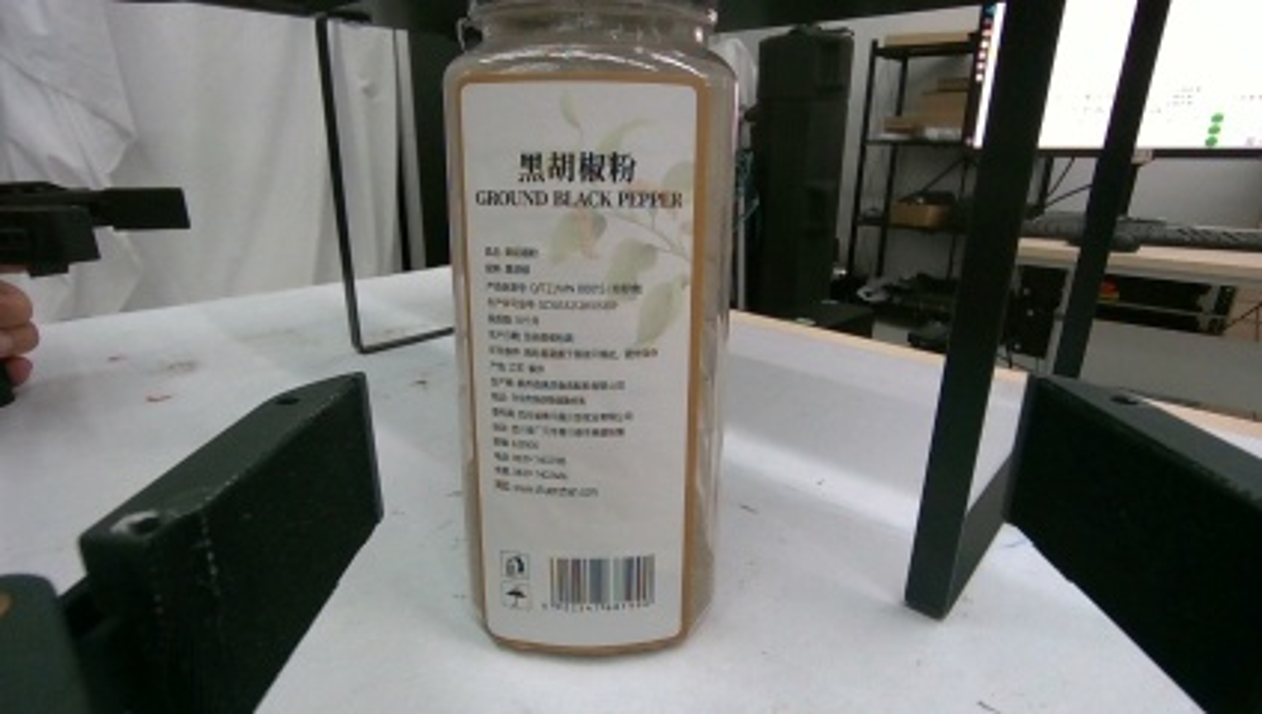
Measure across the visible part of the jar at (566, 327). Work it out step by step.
True size ≈ 6.6 cm
Edge pixels: (459, 327), (724, 327)
Apparent size = 724 - 459 = 265 px
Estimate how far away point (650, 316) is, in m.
0.153
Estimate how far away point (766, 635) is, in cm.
18.6
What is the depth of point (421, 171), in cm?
196.9
